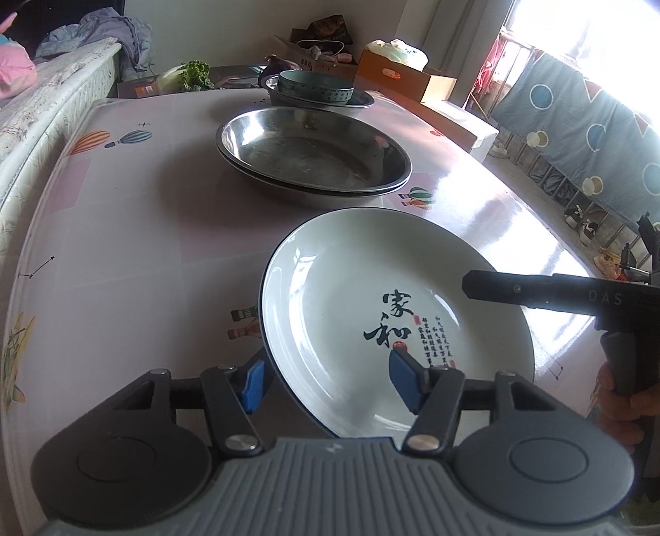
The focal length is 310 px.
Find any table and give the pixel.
144,231

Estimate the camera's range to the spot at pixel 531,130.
Close to 1825 millimetres.

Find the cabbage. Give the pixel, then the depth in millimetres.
186,76, 449 millimetres

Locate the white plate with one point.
371,297

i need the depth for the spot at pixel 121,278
Roughly 174 millimetres.

